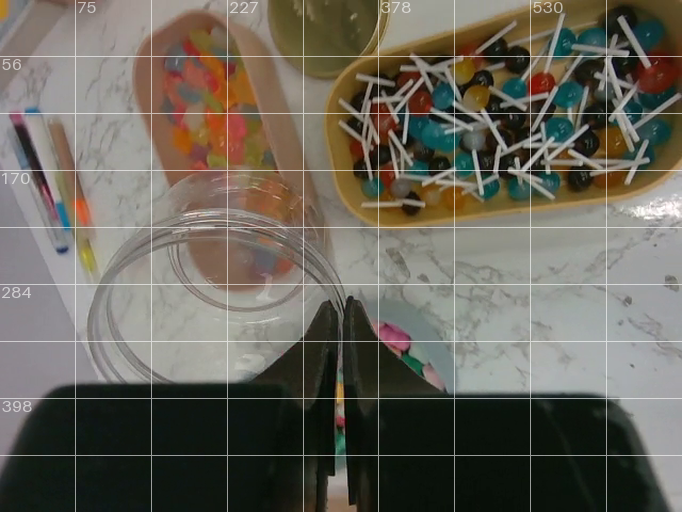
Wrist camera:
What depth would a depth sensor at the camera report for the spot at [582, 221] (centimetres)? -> 25.7 cm
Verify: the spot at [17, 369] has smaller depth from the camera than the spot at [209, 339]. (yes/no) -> No
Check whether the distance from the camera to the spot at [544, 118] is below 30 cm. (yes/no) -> Yes
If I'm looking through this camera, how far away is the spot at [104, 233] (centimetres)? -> 42.2 cm
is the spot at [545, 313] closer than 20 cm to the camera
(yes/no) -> No
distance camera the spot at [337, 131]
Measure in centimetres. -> 27.2 cm
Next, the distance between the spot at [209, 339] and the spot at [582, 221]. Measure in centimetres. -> 22.8 cm
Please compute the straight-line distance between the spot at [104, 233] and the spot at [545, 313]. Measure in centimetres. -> 41.0 cm
